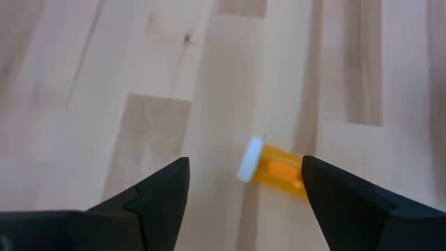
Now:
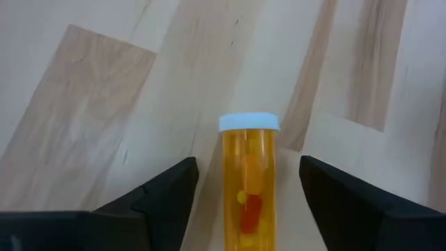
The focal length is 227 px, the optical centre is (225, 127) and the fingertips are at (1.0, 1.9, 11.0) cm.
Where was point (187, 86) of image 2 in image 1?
[214, 121]
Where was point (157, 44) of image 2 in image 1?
[190, 94]
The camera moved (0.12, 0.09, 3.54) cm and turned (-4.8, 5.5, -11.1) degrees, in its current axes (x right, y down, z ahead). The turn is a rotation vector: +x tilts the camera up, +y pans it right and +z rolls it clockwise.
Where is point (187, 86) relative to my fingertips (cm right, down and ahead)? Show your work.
Match in image 1: (214, 121)
Lens distortion: small
With the camera's turn undone = (214, 121) rotated by (4.8, -5.5, 11.1) degrees = (195, 98)
Disparity in y = 98 - 86 = 12 px
Pixels from centre = 98 - 127 = -29 px
Depth = (focal length * move down - pixels from centre * move ahead) / disparity = (227 * 0.09 - (-29) * 3.54) / 12 = (20.43 - (-102.66)) / 12 = 123.09 / 12 = 10.3 cm
Right of the camera = (x - centre x) * depth / focal length = (187 - 225) * 10.3 / 227 = -1.7 cm
Down from the camera = (y - centre y) * depth / focal length = (86 - 127) * 10.3 / 227 = -1.9 cm
From the fingertips = (right, down, depth) - fingertips = (-1.7, -1.9, 10.3) - (1.0, 1.9, 11.0) = (-2.7, -3.8, -0.7) cm
Would the fingertips close on that exact spot? no
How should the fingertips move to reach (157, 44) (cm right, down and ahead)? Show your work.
Match in image 1: (190, 94)
Lens distortion: small
With the camera's turn undone = (190, 94) rotated by (4.8, -5.5, 11.1) degrees = (176, 65)
Disparity in y = 65 - 44 = 21 px
Pixels from centre = 65 - 127 = -62 px
Depth = (focal length * move down - pixels from centre * move ahead) / disparity = (227 * 0.09 - (-62) * 3.54) / 21 = (20.43 - (-219.48)) / 21 = 239.91 / 21 = 11.4 cm
Right of the camera = (x - centre x) * depth / focal length = (157 - 225) * 11.4 / 227 = -3.4 cm
Down from the camera = (y - centre y) * depth / focal length = (44 - 127) * 11.4 / 227 = -4.2 cm
From the fingertips = (right, down, depth) - fingertips = (-3.4, -4.2, 11.4) - (1.0, 1.9, 11.0) = (-4.4, -6.1, 0.4) cm
Would the fingertips close on that exact spot? no
